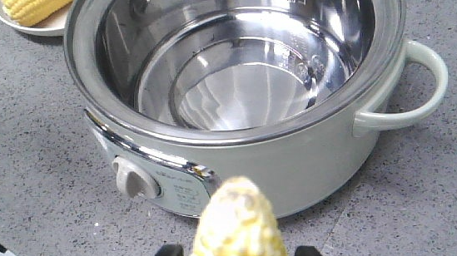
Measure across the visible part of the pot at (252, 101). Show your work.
Real span ~ 21.8 cm
Edges: (86, 101), (439, 101)
Span in pixels = 439 - 86 = 353 px
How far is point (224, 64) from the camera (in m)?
0.405
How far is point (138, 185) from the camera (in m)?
0.284
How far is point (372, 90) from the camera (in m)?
0.252
